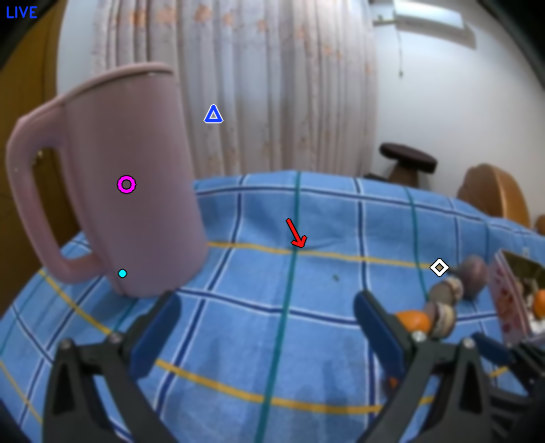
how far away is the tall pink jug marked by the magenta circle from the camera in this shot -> ~0.133 meters
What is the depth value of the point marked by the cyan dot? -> ~0.166 meters
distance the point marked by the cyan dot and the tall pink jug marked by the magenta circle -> ~0.090 meters
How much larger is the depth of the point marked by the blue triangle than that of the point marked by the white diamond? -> ~0.542 meters
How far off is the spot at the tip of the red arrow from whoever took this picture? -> ~0.237 meters
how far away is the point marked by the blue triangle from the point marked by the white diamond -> ~0.882 meters
